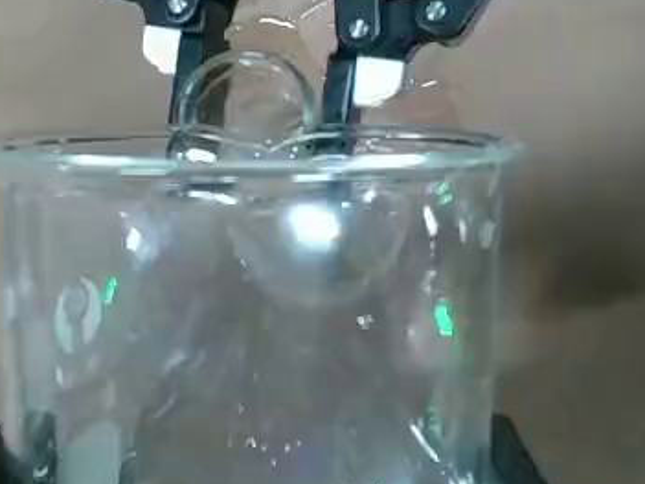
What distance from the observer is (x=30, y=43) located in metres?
0.35

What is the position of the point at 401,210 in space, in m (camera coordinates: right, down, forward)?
(0.025, -0.010, 0.233)

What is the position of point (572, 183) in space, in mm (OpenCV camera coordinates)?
(118, -28, 339)

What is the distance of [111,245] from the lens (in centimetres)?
17.5

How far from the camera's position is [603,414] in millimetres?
320

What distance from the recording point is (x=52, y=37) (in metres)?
0.35

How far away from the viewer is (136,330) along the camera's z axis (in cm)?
18.3

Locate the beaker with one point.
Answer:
(245, 368)

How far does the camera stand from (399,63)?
6.77 inches

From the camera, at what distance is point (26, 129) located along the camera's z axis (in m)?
0.34

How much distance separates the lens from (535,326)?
0.33 metres

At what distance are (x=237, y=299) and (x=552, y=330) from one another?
7.18 inches

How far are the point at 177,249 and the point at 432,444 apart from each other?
0.11 metres

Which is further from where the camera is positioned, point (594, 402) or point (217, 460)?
point (594, 402)

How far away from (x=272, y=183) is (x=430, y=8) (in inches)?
2.28

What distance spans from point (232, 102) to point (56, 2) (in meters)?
0.20

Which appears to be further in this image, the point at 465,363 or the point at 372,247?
the point at 465,363

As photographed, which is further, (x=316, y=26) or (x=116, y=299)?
(x=316, y=26)
